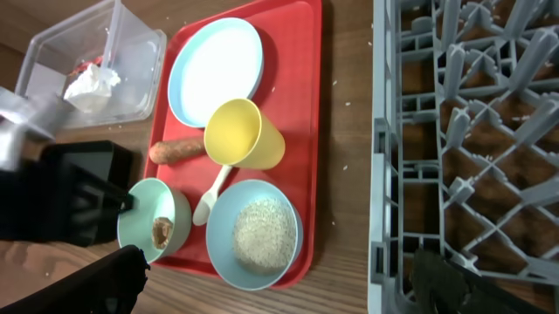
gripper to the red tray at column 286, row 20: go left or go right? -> right
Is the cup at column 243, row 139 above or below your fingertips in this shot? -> above
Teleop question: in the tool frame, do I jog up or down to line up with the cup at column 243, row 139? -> down
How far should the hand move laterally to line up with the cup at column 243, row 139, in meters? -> 0.044 m left
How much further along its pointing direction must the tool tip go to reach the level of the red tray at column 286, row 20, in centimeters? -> approximately 39.4 cm
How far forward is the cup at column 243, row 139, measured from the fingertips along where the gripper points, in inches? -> approximately 10.3 in
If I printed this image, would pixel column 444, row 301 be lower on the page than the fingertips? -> yes
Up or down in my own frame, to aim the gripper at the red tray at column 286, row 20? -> up
